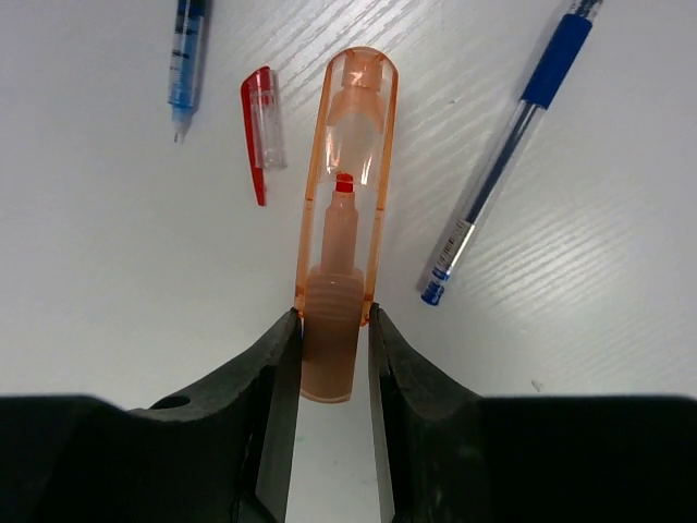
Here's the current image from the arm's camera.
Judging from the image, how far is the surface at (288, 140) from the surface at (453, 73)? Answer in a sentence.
That's roughly 6.7 cm.
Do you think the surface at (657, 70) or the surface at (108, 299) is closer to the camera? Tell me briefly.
Should be the surface at (657, 70).
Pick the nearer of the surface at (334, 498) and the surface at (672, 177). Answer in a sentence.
I'd say the surface at (672, 177).
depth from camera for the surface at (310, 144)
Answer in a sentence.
It's about 16.9 cm away.
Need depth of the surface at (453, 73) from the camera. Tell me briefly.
Around 15.8 cm.
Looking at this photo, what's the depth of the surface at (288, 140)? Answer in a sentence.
The camera is 16.9 cm from the surface at (288, 140).
